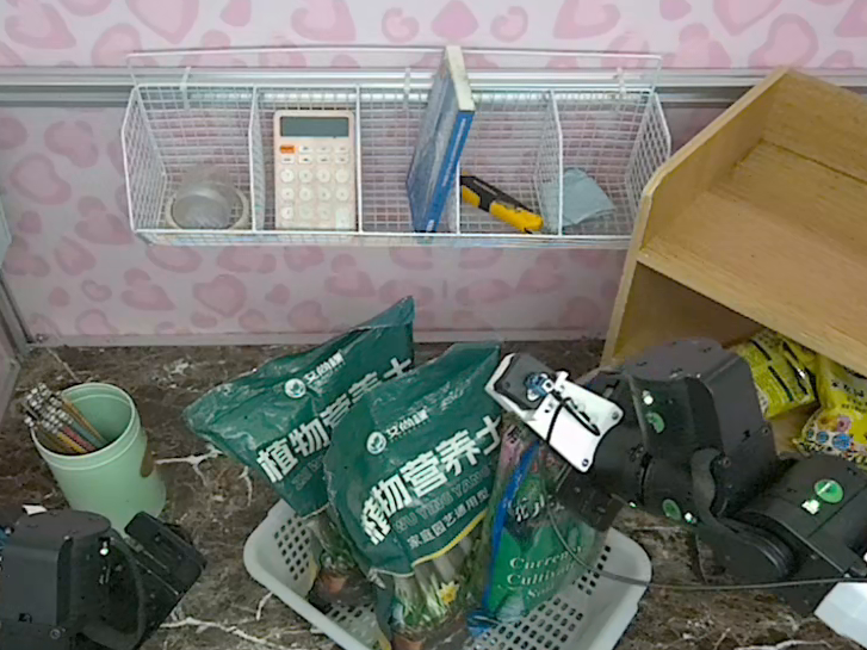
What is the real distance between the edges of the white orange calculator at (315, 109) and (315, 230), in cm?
12.8
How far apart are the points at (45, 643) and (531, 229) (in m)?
0.661
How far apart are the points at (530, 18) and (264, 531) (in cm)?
60.8
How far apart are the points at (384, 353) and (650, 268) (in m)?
0.271
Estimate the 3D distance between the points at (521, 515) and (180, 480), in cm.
50.2
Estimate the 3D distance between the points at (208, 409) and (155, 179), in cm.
37.0
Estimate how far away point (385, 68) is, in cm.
96.1
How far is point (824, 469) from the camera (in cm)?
51.7
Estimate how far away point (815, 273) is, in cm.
84.0
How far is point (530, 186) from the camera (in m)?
1.039
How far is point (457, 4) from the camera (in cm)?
93.2
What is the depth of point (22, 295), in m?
1.213
